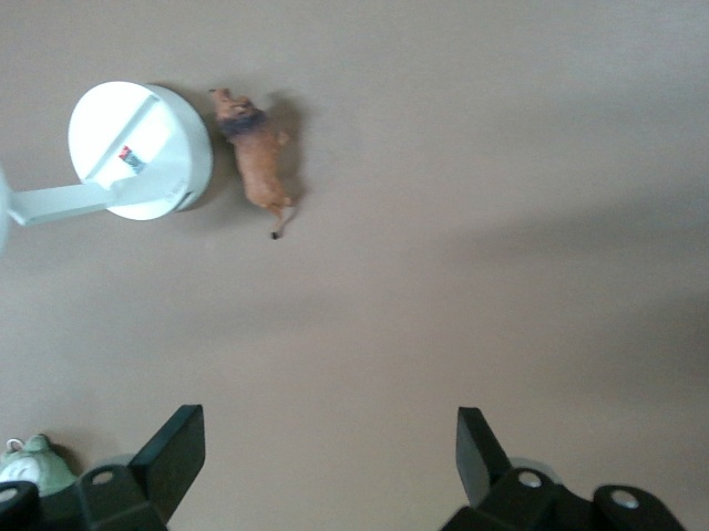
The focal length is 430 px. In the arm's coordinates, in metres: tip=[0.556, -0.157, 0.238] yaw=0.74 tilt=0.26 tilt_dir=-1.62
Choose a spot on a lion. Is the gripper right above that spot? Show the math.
Lion: pixel (257, 166)
Where the gripper would land: (395, 268)
Gap right in the picture ~ -0.102 m
Gap up in the picture ~ 0.094 m
Picture right, in the arm's axes = (cos(yaw), sin(yaw)) = (cos(0.74), sin(0.74)) = (0.738, 0.674)
Picture up, in the arm's axes = (-sin(yaw), cos(yaw)) = (-0.674, 0.738)
Move = gap right * picture right + gap up * picture up = -0.102 * (0.738, 0.674) + 0.094 * (-0.674, 0.738) = (-0.139, 0.001) m
New position = tip + move = (0.556, -0.157) + (-0.139, 0.001) = (0.417, -0.156) m
Distance to move = sqrt((-0.139)**2 + 0.001**2) = 0.139 m
Lined up (within 0.02 m)? 0.139 >= 0.02, so no
